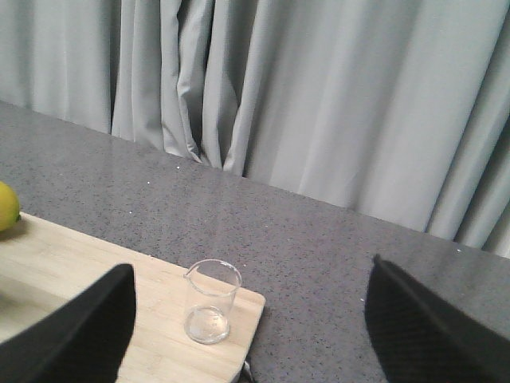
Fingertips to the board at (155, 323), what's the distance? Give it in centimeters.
28.9 centimeters
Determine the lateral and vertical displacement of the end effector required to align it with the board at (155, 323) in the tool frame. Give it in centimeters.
left: 9.4 centimeters; down: 18.2 centimeters
